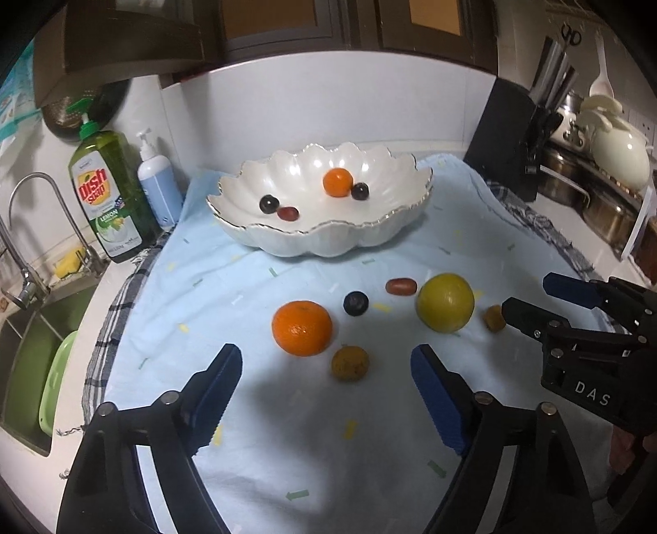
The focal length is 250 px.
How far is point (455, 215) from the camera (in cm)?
32.4
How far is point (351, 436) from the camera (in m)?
0.14
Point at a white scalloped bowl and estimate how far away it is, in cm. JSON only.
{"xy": [329, 226], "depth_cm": 19.9}
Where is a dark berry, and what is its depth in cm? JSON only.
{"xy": [357, 303], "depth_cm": 21.6}
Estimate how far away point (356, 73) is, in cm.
33.3
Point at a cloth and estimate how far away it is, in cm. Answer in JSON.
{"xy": [306, 451], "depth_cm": 13.9}
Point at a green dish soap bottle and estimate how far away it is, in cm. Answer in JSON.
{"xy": [113, 223], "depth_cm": 28.9}
